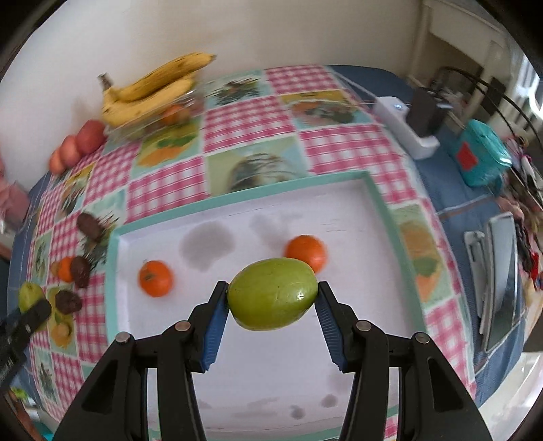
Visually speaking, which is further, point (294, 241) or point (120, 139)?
point (120, 139)

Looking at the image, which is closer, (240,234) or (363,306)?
(363,306)

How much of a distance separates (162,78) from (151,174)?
170 mm

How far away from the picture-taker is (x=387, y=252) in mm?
180

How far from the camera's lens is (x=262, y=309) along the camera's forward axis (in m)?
0.098

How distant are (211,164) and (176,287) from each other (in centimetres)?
14.9

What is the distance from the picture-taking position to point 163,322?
0.176 m

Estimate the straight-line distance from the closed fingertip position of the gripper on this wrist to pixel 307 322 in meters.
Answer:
0.063

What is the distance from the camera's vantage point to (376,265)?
18.0 centimetres

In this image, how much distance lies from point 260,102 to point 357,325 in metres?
0.333

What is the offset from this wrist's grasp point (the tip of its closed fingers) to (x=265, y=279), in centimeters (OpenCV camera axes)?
(-0.4, -1.3, -2.7)

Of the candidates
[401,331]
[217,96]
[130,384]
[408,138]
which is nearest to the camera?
[130,384]

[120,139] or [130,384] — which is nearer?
[130,384]

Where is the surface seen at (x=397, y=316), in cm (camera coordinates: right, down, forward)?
(12.0, 7.8, 15.9)

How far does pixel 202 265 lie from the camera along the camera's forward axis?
196 mm

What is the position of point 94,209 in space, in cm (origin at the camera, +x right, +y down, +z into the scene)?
(-28.1, -3.8, 24.2)

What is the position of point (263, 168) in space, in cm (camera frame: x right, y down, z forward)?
(-0.8, -7.3, 23.0)

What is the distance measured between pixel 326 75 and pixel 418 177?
0.274 m

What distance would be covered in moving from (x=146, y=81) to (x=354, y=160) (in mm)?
342

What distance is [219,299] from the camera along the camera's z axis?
0.333ft

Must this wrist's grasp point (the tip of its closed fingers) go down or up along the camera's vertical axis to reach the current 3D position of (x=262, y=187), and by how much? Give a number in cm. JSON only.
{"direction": "up", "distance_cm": 7.9}

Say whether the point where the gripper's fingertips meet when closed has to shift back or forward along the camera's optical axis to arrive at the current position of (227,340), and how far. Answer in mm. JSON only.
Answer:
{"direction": "forward", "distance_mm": 37}

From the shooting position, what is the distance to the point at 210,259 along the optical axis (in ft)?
0.647

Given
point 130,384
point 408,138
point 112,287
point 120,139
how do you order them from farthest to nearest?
1. point 120,139
2. point 408,138
3. point 112,287
4. point 130,384

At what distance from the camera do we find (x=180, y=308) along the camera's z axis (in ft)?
0.592

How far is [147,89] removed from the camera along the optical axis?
0.239 metres

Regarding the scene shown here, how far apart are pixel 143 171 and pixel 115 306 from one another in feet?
0.613
